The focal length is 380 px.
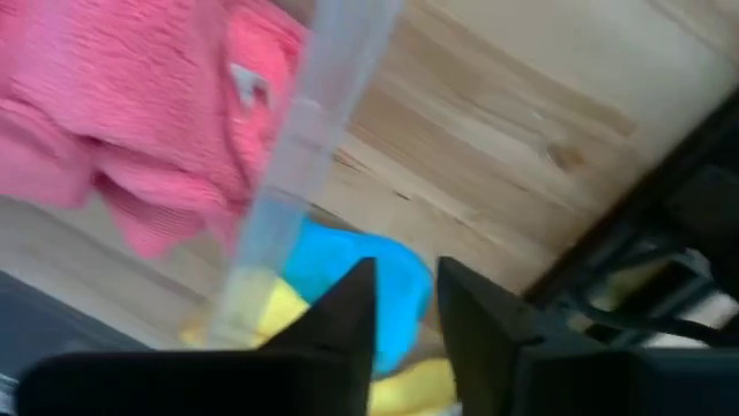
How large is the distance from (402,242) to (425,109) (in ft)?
0.301

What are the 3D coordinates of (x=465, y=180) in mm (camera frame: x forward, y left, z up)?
(237, -57, 18)

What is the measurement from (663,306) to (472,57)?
206 mm

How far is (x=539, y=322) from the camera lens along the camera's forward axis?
67mm

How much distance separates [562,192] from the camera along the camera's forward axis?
0.759ft

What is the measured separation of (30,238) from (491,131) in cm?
37.9

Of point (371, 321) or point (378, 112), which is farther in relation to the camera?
point (378, 112)

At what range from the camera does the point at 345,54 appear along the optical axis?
20.8 centimetres

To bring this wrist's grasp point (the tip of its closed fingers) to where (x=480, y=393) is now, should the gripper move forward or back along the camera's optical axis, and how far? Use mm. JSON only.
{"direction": "back", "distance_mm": 35}

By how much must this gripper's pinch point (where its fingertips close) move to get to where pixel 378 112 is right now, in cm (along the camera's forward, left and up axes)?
(11.6, 0.9, 7.6)

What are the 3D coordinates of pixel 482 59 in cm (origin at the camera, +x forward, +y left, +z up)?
(20.4, -5.8, 8.2)

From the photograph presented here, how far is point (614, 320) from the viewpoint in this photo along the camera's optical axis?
0.834 ft

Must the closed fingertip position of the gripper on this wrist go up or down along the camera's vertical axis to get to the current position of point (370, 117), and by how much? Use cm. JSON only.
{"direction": "up", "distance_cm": 7.4}

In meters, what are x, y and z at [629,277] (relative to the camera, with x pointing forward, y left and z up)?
(0.245, -0.167, -0.045)

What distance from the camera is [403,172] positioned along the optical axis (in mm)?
240

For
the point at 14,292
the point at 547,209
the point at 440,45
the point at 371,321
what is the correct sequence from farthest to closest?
1. the point at 14,292
2. the point at 547,209
3. the point at 440,45
4. the point at 371,321

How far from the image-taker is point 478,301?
0.076m

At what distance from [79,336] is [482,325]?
44.2 centimetres

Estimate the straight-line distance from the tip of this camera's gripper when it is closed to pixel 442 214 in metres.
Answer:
0.144

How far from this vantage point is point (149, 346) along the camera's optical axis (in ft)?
1.172

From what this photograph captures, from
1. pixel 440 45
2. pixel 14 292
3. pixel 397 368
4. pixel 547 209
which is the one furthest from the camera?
pixel 14 292

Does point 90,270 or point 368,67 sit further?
point 90,270

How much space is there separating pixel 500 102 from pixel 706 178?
10.2 cm

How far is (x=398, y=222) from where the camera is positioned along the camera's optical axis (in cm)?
25.5

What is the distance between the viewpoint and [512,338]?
0.062 meters

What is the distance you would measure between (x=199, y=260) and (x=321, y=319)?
10.43 inches
